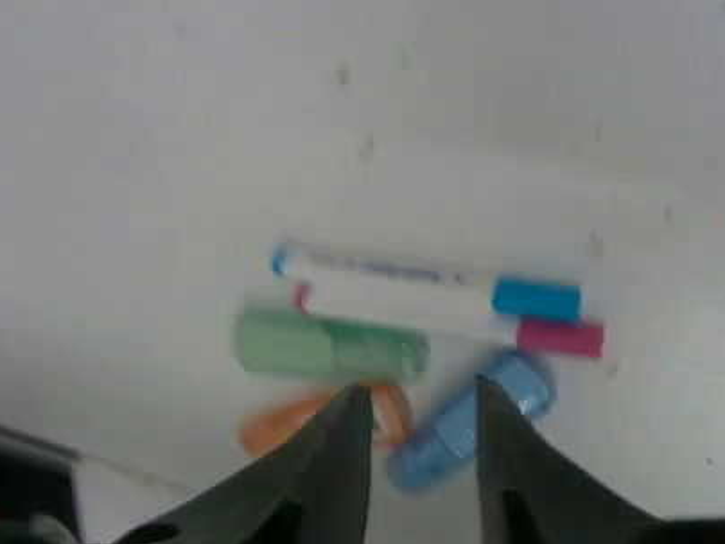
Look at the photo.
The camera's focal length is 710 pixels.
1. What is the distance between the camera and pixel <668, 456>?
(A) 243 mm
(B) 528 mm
A
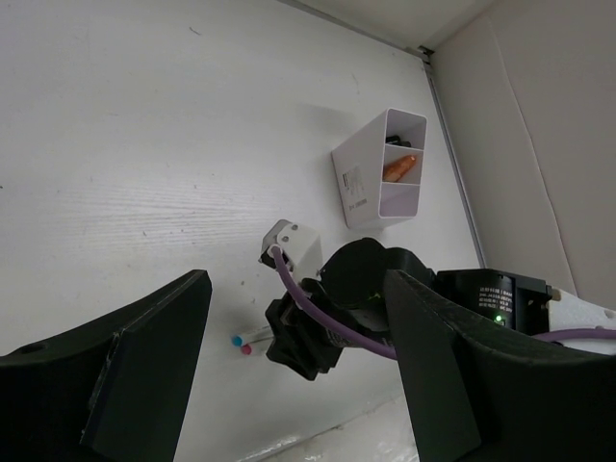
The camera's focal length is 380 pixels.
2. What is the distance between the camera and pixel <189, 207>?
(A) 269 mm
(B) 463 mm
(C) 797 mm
B
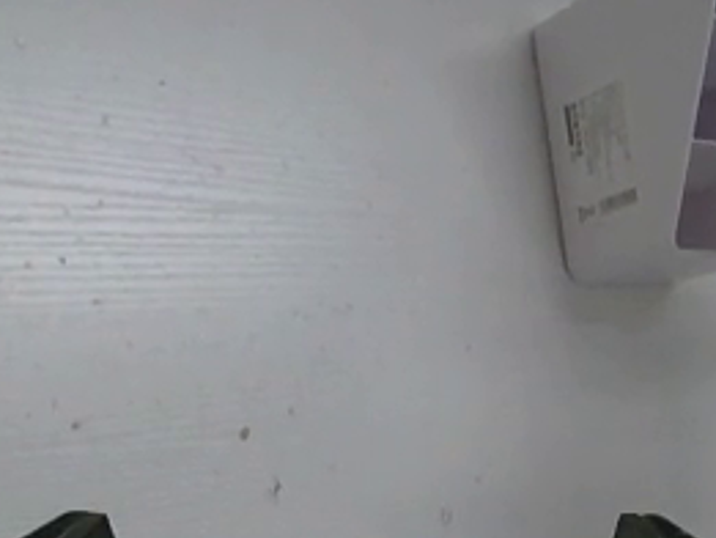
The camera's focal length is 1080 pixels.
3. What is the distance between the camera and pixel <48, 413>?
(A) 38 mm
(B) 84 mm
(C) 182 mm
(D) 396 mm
D
